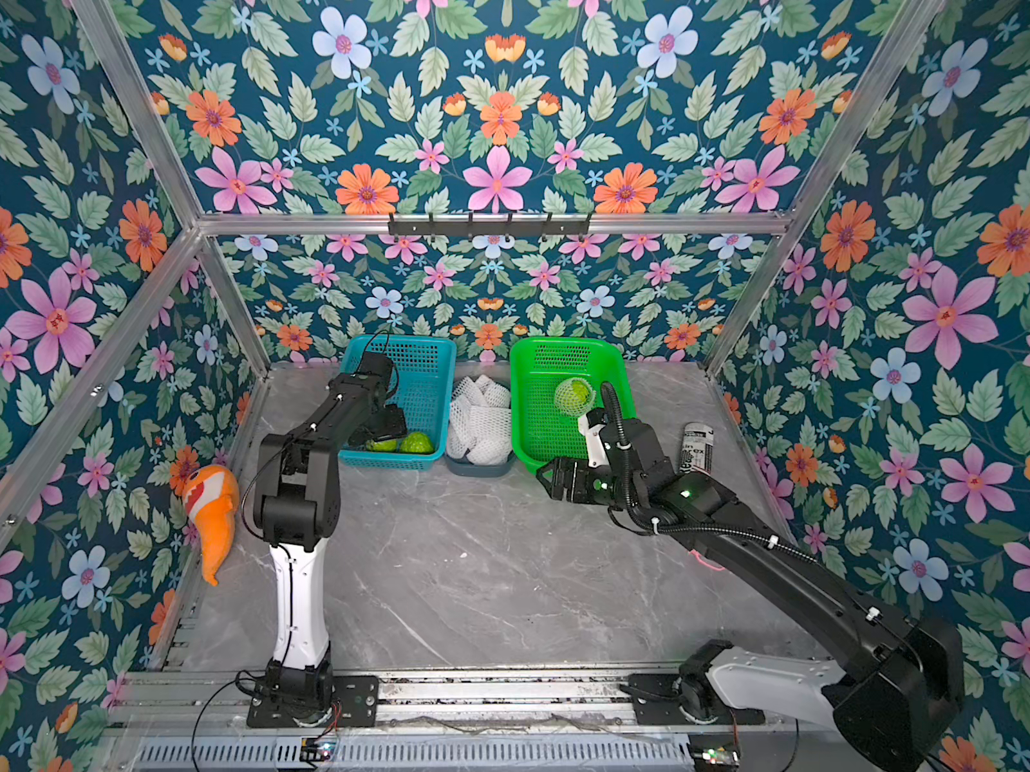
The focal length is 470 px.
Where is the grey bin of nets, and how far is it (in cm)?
(457, 468), 101.1 cm
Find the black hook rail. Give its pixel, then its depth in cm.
(470, 227), 93.5 cm
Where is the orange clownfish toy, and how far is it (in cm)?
(212, 513), 88.4 cm
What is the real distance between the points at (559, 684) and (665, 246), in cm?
88.0
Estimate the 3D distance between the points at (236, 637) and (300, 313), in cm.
70.5
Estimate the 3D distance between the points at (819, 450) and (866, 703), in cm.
62.7
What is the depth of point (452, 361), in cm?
109.8
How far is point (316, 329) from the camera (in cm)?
117.6
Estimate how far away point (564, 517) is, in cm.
96.2
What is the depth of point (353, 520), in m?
0.960
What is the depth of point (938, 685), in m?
0.432
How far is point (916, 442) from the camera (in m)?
0.720
